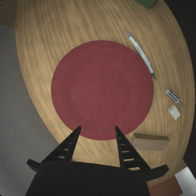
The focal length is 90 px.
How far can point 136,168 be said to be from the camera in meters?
0.308

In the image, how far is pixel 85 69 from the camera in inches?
7.94

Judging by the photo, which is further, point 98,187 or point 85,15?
point 85,15

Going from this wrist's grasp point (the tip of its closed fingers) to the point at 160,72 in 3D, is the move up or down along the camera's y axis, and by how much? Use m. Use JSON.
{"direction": "up", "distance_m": 0.104}

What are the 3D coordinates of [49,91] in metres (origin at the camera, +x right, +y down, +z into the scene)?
(-0.140, -0.018, 0.232)

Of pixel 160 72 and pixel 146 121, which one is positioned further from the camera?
pixel 146 121

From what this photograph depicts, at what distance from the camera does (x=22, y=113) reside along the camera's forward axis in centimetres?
41.2

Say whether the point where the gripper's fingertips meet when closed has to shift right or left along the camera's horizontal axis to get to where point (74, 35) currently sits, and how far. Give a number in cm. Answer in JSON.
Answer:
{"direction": "left", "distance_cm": 6.2}

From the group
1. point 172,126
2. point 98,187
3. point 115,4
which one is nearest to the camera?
point 98,187

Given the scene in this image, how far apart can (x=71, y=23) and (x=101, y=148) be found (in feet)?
1.296

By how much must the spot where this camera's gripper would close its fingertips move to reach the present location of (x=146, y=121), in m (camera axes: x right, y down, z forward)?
(0.142, 0.034, 0.127)

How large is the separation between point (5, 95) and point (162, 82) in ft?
2.354

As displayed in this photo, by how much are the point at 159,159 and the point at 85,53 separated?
20.54 inches

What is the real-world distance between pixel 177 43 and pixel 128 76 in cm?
19.7

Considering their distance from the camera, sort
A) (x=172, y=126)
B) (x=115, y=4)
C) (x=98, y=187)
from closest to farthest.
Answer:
(x=98, y=187) → (x=115, y=4) → (x=172, y=126)

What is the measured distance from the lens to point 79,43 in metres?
0.188

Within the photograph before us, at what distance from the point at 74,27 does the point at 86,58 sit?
101 mm

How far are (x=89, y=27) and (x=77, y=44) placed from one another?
54 mm

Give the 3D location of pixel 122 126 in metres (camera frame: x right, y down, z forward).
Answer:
(0.066, 0.078, 0.229)

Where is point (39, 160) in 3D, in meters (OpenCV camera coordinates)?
(-0.369, 0.376, 0.374)

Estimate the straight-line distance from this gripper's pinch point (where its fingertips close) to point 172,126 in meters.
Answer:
0.299

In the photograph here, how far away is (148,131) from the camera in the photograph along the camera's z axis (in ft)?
0.786

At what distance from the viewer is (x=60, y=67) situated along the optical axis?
7.73 inches

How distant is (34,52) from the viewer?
0.202m

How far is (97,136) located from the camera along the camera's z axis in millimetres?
243

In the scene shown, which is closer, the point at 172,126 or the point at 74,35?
the point at 74,35

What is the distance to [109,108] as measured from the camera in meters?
0.224
